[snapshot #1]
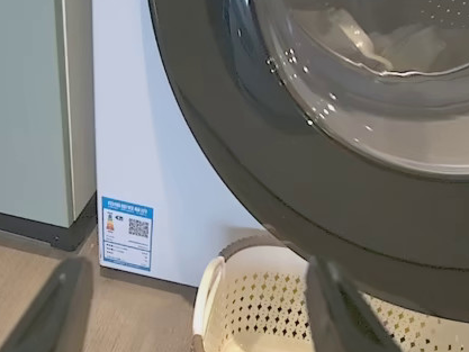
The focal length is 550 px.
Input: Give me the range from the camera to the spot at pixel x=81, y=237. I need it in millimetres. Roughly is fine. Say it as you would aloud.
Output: Seven hundred eighty millimetres.
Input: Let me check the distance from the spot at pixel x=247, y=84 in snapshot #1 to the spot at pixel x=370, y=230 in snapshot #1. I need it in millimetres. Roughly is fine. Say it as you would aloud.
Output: One hundred seventy-one millimetres.
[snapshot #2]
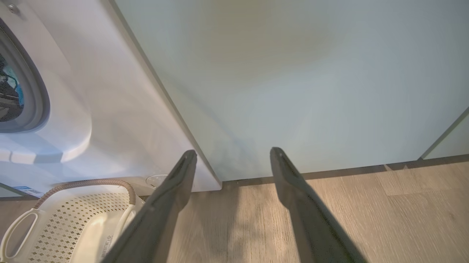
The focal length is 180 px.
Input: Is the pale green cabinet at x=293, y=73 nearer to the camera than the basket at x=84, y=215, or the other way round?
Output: The pale green cabinet.
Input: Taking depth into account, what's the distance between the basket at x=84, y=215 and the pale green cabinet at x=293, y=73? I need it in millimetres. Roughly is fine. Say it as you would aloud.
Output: Six hundred thirty-three millimetres.
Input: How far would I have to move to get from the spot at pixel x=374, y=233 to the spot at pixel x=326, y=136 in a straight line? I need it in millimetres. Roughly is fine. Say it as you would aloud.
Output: Two hundred sixty millimetres.
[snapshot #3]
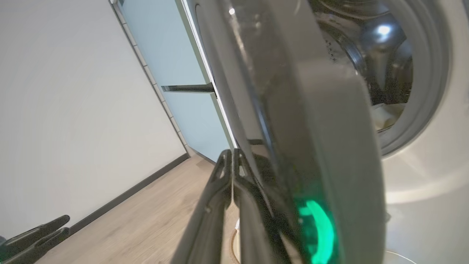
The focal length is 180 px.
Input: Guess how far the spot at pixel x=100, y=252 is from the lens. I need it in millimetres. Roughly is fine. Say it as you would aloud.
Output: Seven hundred forty-seven millimetres.
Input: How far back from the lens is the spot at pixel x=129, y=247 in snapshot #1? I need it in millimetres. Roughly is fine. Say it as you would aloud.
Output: Seven hundred twenty-three millimetres.
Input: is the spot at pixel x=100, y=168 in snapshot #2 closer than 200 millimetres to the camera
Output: No.
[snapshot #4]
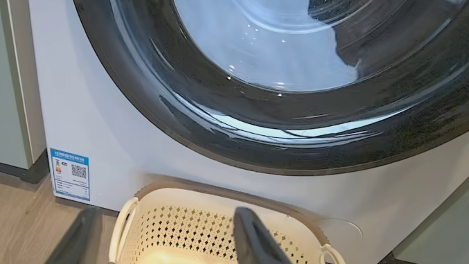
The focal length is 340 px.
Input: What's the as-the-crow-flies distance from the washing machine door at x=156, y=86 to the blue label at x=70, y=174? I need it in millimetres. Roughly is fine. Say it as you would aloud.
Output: Two hundred seventy millimetres.
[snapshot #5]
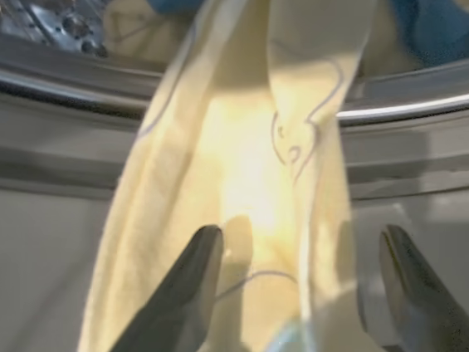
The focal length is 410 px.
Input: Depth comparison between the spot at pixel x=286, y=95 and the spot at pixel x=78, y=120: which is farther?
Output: The spot at pixel x=78, y=120.
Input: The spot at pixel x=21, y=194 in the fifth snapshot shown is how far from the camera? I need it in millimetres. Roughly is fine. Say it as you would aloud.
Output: One hundred thirty millimetres.
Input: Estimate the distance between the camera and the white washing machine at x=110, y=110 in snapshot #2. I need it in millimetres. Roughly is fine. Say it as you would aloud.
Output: Two hundred thirty-four millimetres.
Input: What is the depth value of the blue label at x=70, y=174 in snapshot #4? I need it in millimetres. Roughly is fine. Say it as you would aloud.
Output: Five hundred fifty millimetres.
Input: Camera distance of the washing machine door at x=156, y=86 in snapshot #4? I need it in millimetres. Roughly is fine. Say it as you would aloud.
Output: Four hundred nine millimetres.
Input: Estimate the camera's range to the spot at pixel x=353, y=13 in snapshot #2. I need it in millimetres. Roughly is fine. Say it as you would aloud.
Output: One hundred fifty-one millimetres.
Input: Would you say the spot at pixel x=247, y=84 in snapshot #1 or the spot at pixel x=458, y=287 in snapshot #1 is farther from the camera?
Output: The spot at pixel x=247, y=84 in snapshot #1.
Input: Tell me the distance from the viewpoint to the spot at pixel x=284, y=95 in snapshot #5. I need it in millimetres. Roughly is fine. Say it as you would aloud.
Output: One hundred twenty-four millimetres.
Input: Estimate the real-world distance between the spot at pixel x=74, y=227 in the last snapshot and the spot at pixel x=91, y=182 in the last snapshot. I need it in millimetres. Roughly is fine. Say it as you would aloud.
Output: Seventeen millimetres.
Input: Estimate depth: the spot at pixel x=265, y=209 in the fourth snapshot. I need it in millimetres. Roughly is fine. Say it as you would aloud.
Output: Five hundred forty-three millimetres.
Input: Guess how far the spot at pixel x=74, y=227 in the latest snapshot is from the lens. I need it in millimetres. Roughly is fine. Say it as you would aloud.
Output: One hundred thirty-two millimetres.
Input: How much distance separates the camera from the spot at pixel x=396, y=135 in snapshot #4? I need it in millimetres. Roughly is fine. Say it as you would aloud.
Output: Four hundred twenty-four millimetres.
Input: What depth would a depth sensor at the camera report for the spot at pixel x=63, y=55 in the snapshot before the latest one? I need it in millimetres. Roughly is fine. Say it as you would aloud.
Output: Four hundred twenty millimetres.
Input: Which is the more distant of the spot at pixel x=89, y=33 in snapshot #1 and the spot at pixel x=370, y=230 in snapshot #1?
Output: The spot at pixel x=89, y=33 in snapshot #1.
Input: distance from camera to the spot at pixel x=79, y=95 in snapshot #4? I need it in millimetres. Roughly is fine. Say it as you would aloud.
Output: Four hundred fifty-one millimetres.
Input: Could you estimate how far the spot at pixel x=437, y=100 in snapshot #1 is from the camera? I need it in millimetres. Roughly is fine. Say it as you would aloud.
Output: Five hundred twenty-four millimetres.
